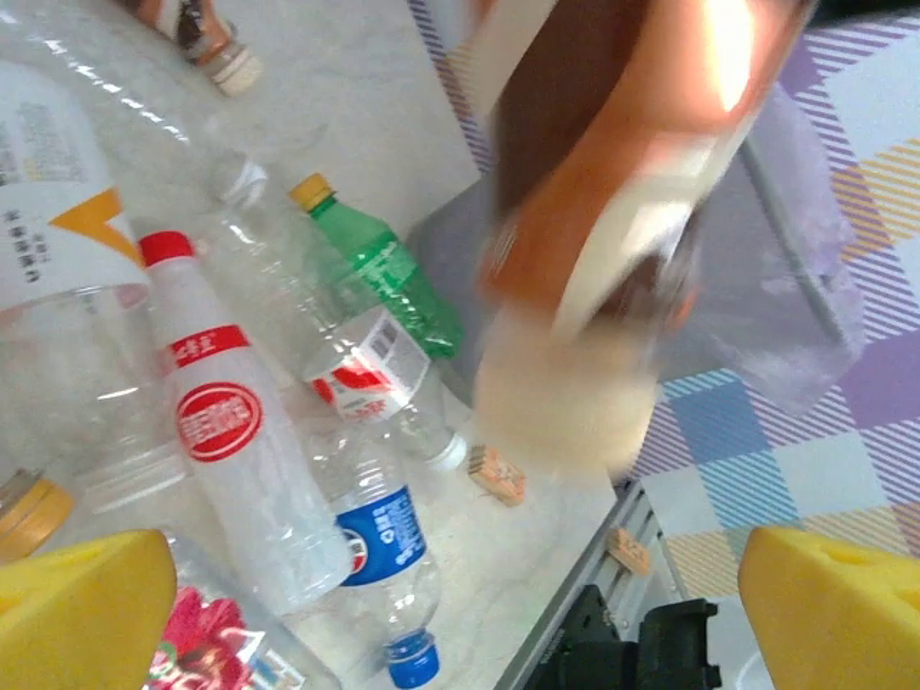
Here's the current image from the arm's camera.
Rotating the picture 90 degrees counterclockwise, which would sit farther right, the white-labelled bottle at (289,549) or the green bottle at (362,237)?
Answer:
the white-labelled bottle
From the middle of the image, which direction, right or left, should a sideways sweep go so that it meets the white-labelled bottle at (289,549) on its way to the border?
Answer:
left
